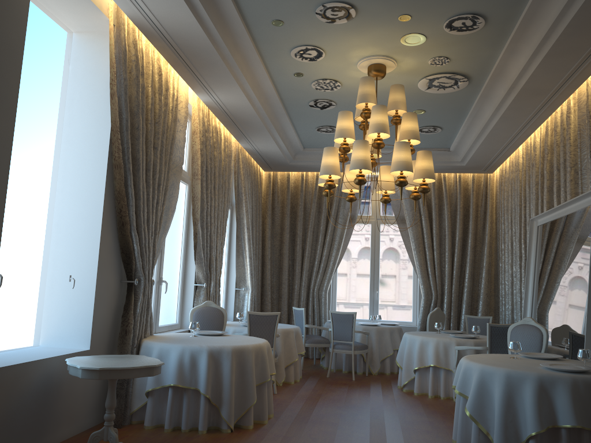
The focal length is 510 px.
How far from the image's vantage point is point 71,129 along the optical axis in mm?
5324

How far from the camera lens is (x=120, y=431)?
4927 millimetres

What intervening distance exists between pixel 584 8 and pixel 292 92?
3945mm

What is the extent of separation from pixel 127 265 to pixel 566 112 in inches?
236

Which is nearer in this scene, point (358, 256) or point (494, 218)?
point (494, 218)

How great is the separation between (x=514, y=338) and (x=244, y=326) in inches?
151

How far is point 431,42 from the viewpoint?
591 cm

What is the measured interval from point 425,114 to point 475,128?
3.24 feet

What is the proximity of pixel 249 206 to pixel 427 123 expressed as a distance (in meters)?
3.63

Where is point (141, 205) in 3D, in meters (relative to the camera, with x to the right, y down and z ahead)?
(-1.66, -0.18, 5.51)

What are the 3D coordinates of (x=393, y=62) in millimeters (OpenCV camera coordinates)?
(1216, -1983, 6361)

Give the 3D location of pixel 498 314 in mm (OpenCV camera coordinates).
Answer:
(4185, 1911, 10557)

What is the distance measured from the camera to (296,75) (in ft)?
22.8

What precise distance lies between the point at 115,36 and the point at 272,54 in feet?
6.28

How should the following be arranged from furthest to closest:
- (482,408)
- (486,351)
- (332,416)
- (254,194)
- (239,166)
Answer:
(254,194) > (239,166) > (486,351) > (332,416) > (482,408)

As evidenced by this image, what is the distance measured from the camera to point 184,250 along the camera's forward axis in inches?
309

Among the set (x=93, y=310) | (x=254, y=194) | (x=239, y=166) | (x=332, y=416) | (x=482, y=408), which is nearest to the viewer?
(x=482, y=408)

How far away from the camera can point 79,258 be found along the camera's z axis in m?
5.11

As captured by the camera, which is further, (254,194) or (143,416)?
(254,194)

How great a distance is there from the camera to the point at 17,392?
3.96 meters

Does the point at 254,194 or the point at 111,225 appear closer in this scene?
the point at 111,225

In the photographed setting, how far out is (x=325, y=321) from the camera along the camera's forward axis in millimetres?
10778

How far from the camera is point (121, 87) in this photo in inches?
208
